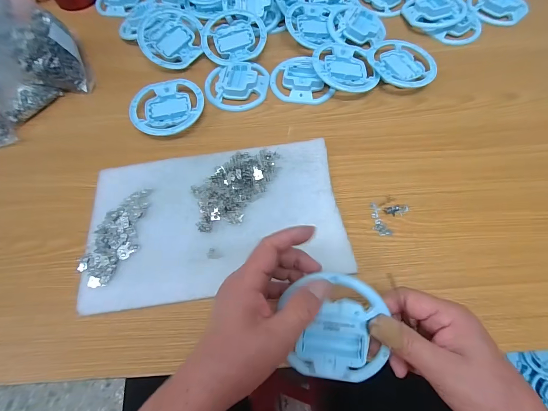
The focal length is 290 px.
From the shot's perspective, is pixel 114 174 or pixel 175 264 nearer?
pixel 175 264

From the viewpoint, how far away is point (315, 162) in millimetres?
384

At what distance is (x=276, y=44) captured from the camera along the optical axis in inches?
20.56

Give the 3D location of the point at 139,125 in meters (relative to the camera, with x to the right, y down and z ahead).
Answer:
(-0.191, -0.114, 0.422)

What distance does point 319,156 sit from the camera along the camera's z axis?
38.8cm

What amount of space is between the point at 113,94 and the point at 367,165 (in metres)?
0.434

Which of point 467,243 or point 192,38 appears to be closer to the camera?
point 467,243

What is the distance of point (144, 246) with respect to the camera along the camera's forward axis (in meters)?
0.353

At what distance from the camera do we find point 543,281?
0.309 meters

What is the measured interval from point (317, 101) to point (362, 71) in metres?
0.089

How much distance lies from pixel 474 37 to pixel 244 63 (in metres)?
0.405

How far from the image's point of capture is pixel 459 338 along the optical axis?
221 mm

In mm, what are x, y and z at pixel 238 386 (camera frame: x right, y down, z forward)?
(-25, 127, 208)

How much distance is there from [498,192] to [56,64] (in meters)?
0.649

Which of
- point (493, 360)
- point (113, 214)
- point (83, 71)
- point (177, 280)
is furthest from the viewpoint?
point (83, 71)

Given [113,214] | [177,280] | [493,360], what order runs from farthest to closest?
[113,214], [177,280], [493,360]

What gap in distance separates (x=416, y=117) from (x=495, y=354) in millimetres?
318

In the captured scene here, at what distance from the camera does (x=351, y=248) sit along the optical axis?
34.0 cm

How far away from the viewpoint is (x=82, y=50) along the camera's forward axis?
52.2cm

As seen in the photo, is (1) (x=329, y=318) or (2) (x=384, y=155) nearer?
(1) (x=329, y=318)

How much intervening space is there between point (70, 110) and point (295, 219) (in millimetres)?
420

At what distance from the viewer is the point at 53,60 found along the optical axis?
1.476 ft

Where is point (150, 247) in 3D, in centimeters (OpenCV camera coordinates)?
(-14.4, 4.9, 35.0)
